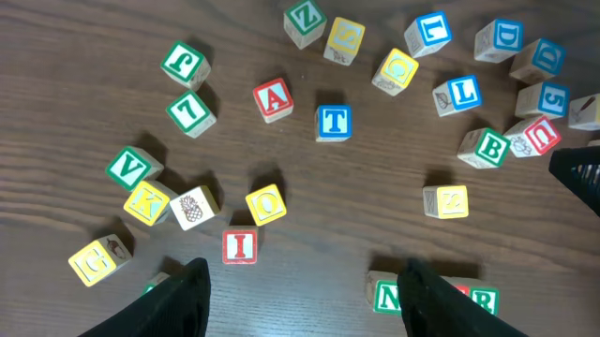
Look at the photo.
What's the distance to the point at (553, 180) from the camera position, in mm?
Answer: 329 millimeters from the camera.
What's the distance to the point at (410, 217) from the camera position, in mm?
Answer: 315 millimeters or so.
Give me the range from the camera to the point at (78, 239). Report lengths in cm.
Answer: The camera is 28.8 centimeters from the point at (78, 239).
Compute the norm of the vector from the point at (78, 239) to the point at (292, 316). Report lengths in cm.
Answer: It comes to 21.9 centimeters.
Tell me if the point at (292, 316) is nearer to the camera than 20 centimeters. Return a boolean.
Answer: False
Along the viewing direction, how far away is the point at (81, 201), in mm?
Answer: Its depth is about 289 millimeters.
